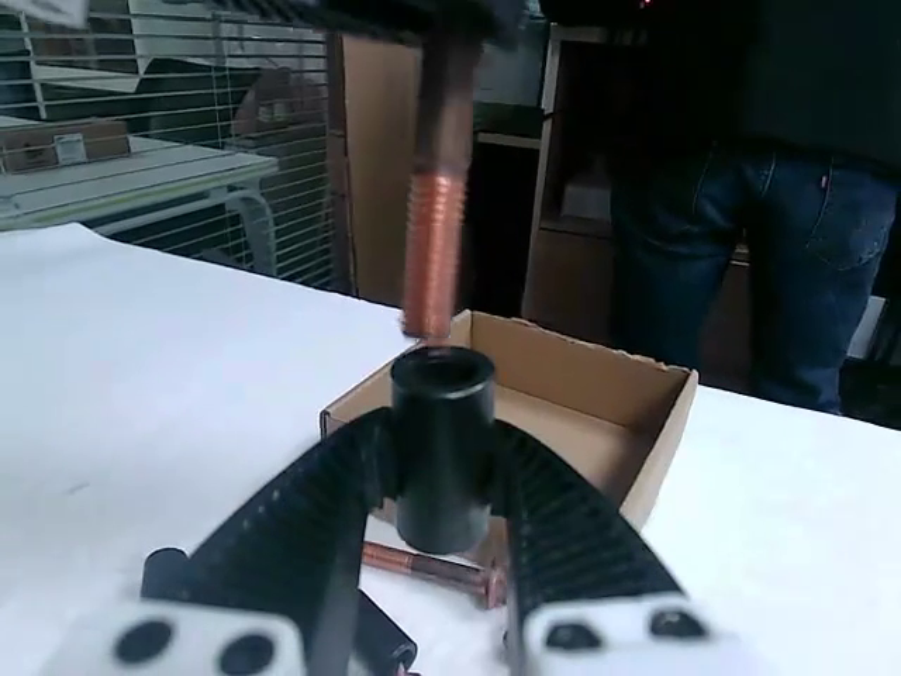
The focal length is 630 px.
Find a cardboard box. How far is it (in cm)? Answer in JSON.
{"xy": [33, 147], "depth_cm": 95.2}
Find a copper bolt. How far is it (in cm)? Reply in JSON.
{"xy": [486, 583], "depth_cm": 27.3}
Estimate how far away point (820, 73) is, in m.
0.683
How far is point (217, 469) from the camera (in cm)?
35.0
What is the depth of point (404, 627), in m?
0.266
